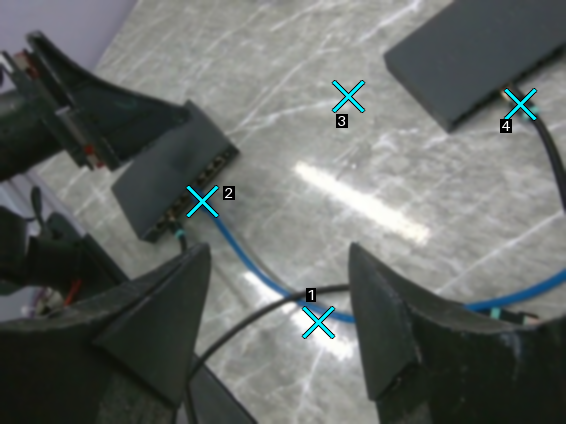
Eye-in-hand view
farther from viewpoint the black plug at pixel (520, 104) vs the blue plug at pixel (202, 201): the blue plug
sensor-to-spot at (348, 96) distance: 37.4 centimetres
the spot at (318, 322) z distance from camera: 32.3 centimetres
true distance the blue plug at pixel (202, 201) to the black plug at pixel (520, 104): 31.9 centimetres
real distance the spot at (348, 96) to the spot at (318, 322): 23.5 centimetres
